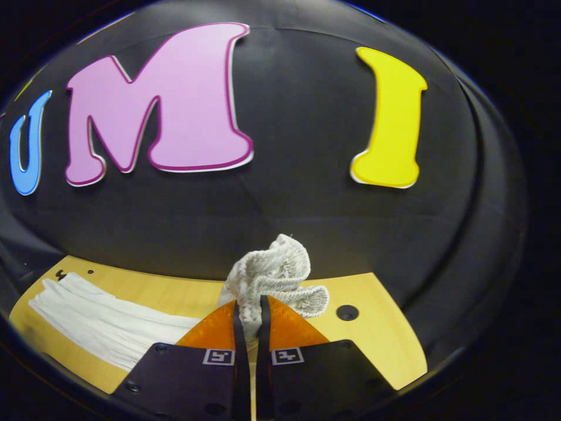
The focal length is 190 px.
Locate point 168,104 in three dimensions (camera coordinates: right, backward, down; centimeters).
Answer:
(-15.6, -19.9, -18.3)

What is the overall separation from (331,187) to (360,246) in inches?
8.37

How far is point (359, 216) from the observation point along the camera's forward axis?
0.378 m

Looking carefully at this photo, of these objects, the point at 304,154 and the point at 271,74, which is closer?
the point at 271,74

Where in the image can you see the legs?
[104,321]

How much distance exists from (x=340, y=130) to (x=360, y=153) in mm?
60

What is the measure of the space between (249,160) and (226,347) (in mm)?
271

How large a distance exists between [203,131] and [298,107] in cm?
14.9

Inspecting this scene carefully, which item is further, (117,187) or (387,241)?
(387,241)

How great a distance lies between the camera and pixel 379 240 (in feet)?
1.415

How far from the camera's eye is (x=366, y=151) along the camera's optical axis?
0.295m

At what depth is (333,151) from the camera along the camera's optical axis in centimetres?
28.7

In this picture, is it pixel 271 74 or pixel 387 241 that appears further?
pixel 387 241

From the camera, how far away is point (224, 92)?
0.209 m

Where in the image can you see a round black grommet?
(347, 312)

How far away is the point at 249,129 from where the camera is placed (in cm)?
25.1

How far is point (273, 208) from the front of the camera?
341mm

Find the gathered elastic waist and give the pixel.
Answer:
(273, 278)

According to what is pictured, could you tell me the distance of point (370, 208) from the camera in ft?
1.209

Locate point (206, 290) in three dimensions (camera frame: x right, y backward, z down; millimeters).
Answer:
(-169, -382, 219)
